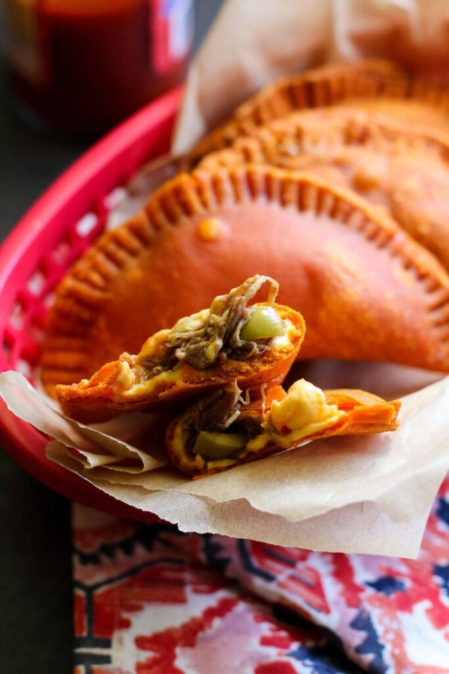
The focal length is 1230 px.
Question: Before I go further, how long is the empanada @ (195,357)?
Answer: Tip to tip, the empanada @ (195,357) measures about 2.9 inches.

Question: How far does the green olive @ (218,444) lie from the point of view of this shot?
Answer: The green olive @ (218,444) sits 14.8 inches from the camera.

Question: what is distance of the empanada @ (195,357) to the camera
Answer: The empanada @ (195,357) lies at roughly 14.0 inches from the camera.

